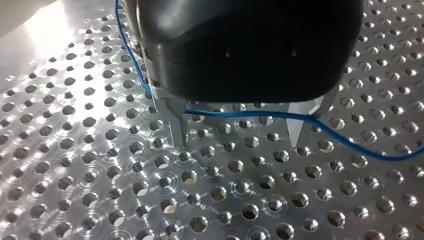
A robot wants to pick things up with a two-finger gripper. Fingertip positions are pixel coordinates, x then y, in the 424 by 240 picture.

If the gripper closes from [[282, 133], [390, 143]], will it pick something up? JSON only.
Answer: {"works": false, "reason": "blocked"}

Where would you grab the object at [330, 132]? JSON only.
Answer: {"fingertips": [[307, 142], [362, 137]]}

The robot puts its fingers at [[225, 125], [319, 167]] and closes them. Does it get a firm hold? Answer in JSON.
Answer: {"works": false, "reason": "slips"}

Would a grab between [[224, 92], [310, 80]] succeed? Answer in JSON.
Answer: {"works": false, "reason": "misses"}

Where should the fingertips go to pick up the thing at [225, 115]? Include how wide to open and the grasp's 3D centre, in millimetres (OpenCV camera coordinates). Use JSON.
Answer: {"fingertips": [[248, 152], [265, 111]], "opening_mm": 31, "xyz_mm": [25, 1, 180]}

